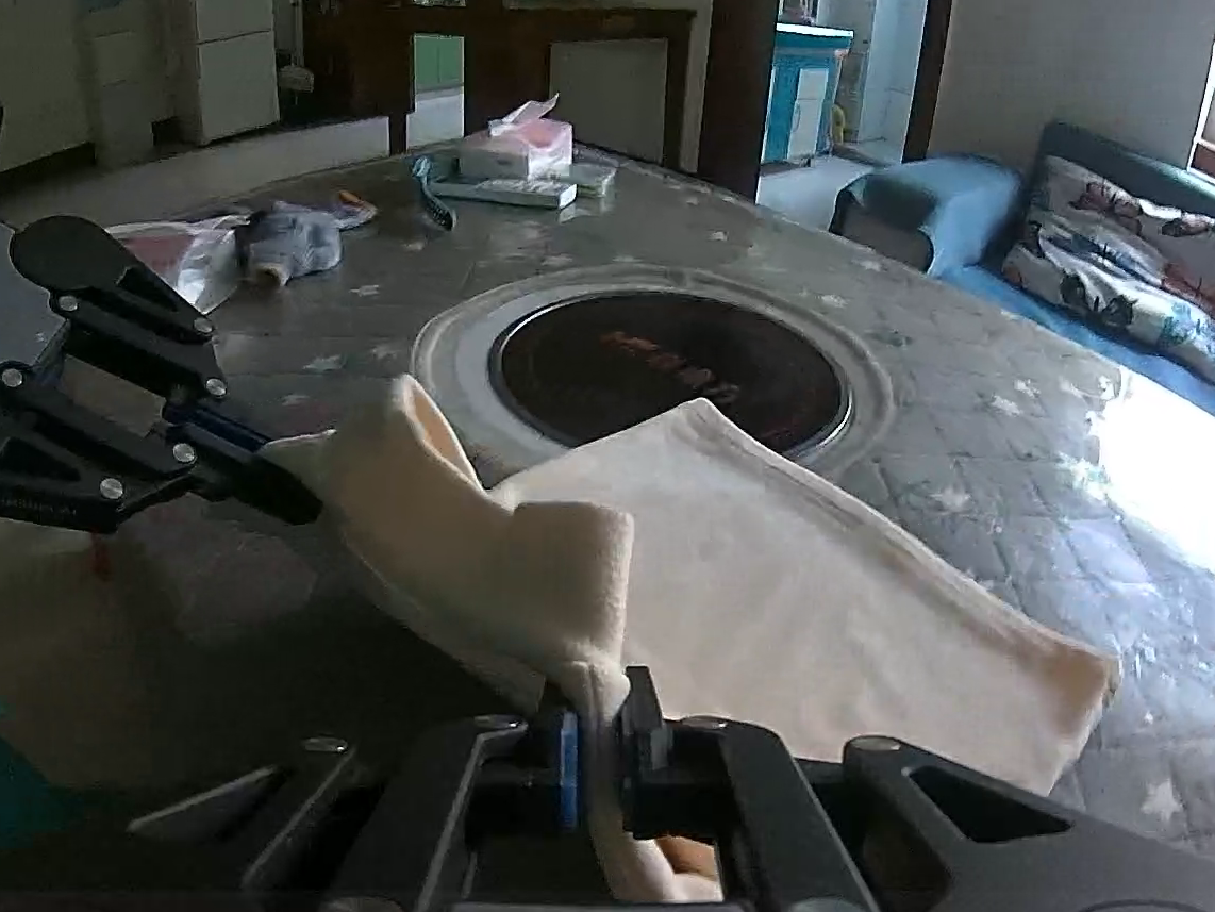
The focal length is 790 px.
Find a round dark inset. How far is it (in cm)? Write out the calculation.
Pixel: (585, 366)
Edge pixels: (489, 362), (841, 378)
Apparent size = sqrt((841 - 489)^2 + (378 - 362)^2) = 352 px
True size ≈ 23.6 cm
Distance = focal length * true size / apparent size = 790 * 23.6 / 352 = 53.0 cm
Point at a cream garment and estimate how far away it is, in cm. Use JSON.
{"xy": [781, 606], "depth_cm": 33.5}
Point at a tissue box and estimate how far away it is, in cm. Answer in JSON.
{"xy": [527, 145], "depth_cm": 77.2}
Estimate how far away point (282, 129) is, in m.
3.798
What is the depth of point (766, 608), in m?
0.333
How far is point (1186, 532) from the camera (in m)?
0.397
